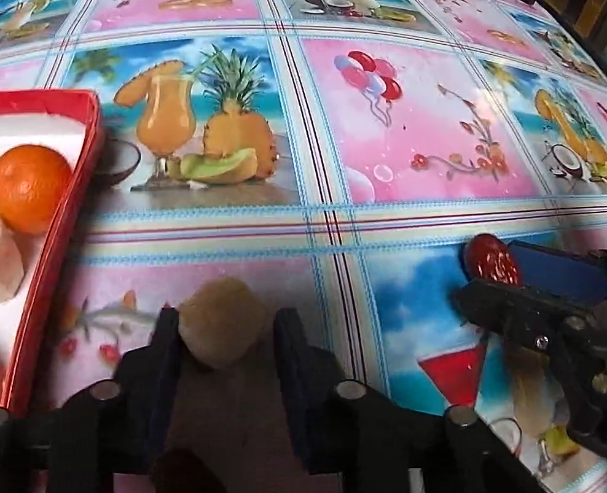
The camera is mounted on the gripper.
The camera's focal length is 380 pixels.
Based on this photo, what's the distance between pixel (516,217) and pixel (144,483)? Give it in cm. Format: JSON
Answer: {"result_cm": 20}
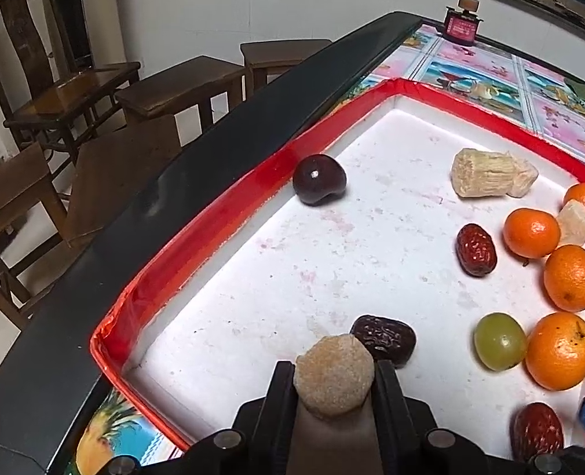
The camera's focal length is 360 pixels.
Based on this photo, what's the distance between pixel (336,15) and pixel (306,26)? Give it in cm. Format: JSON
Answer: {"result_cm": 14}
